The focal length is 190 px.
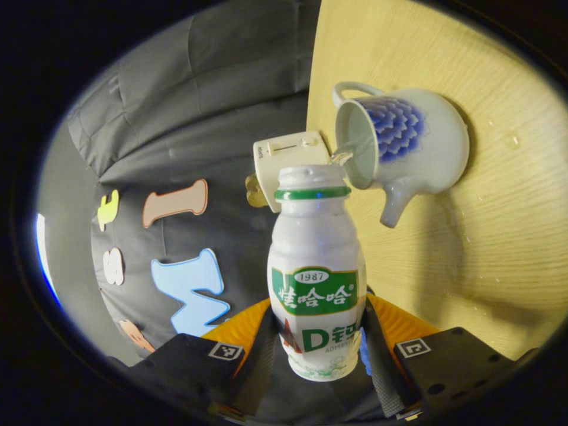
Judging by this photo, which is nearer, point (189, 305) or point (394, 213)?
point (394, 213)

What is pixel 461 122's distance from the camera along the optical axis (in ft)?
0.194

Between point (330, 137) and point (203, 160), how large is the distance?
1.689 feet

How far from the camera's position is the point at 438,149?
0.069m

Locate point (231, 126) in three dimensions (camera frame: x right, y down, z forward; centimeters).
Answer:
(-21.1, -36.4, 63.3)

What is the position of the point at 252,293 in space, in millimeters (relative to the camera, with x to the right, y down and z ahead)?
(-97, 256, 495)

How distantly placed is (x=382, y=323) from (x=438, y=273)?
10.3cm

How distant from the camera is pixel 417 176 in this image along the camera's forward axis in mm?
84

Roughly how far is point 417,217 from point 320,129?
34.9 cm

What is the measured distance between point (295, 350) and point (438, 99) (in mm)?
198

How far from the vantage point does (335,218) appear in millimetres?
90

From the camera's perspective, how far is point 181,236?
567 millimetres

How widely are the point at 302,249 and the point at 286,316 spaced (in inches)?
1.81

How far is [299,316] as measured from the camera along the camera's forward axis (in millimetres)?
87

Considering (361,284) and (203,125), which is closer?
(361,284)

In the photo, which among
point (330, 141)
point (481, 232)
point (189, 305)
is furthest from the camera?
point (189, 305)

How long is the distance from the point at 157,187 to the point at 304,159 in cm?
63.7

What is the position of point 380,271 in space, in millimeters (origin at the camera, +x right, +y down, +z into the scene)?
(158, 113, 279)

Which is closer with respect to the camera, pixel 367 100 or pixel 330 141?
pixel 367 100

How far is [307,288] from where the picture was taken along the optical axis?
8.5 cm

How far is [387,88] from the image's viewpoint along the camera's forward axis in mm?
125

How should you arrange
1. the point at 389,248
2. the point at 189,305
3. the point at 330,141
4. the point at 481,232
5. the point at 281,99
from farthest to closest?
the point at 281,99
the point at 189,305
the point at 330,141
the point at 389,248
the point at 481,232

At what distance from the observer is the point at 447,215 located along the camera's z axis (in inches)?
4.36
